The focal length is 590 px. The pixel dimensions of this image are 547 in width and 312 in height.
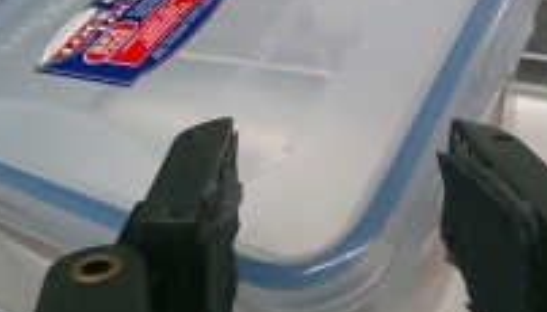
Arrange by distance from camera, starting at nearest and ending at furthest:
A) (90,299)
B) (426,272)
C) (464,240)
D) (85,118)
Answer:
1. (90,299)
2. (464,240)
3. (426,272)
4. (85,118)

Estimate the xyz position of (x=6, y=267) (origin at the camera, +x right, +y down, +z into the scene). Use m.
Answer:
(-0.100, 0.041, 0.224)

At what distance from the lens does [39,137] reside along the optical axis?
0.523ft

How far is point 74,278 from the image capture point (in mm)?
65

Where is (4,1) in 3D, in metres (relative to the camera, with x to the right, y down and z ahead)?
(-0.103, -0.059, 0.225)

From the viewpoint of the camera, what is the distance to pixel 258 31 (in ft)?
0.53

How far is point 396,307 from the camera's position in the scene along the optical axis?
127 mm

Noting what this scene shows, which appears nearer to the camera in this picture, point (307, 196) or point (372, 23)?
point (307, 196)

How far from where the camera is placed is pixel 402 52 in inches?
5.35

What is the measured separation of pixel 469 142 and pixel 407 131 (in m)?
0.01

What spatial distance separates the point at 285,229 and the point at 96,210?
0.120 feet

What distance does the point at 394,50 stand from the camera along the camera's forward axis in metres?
0.14

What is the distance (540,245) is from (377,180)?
42 mm

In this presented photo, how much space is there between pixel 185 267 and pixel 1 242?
192 millimetres

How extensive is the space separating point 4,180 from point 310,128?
77 mm

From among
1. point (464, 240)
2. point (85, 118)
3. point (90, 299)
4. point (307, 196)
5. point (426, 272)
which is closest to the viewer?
point (90, 299)

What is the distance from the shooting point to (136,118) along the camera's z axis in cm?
14.8

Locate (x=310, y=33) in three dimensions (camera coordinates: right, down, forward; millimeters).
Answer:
(10, -32, 152)

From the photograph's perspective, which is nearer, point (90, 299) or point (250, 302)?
point (90, 299)

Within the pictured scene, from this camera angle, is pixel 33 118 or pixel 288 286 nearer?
pixel 288 286

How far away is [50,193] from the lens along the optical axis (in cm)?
12.9

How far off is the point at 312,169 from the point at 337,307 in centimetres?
2.8

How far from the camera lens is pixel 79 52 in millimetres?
183
